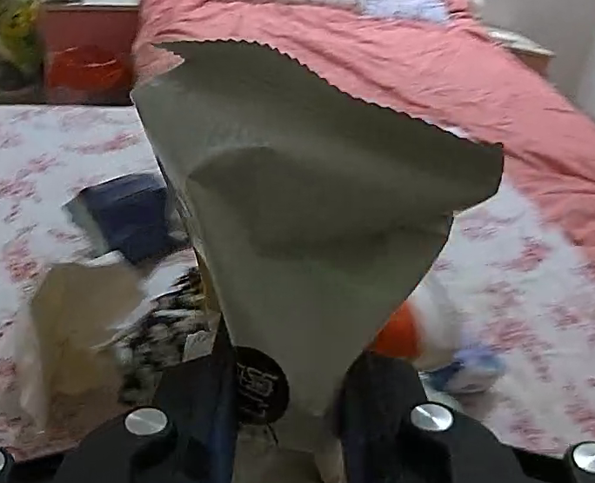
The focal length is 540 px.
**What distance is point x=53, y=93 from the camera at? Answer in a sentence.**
As far as I can tell, point x=53, y=93 is 194.1 cm from the camera.

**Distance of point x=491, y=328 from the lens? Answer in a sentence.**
The distance from the camera to point x=491, y=328 comes out to 32.1 cm.

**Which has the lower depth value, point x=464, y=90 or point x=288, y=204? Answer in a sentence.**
In this photo, of point x=464, y=90 and point x=288, y=204, the one closer to the camera is point x=288, y=204.

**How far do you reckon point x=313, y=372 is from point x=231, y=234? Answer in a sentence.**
The distance of point x=313, y=372 from point x=231, y=234 is about 2.9 cm.

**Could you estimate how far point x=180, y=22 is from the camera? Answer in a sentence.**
Point x=180, y=22 sits 164.9 cm from the camera.

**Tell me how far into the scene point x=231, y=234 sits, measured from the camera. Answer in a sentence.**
The camera is separated from point x=231, y=234 by 9.5 cm.

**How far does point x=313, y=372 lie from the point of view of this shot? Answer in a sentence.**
The camera is separated from point x=313, y=372 by 9.4 cm.

